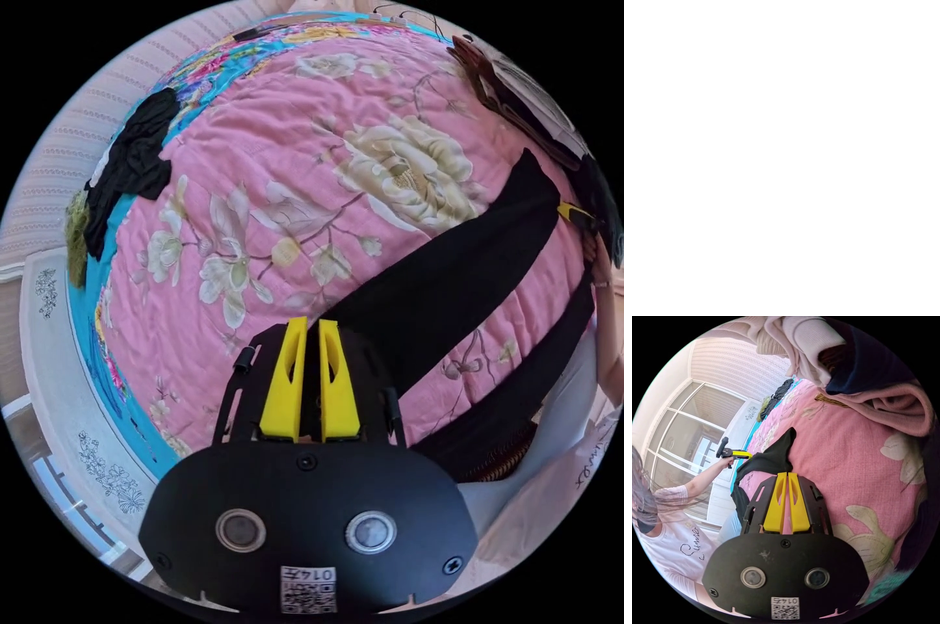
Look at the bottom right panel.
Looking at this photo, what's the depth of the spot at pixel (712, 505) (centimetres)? 134
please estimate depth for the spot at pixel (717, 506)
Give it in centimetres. 140
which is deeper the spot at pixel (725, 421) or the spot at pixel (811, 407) spot at pixel (725, 421)
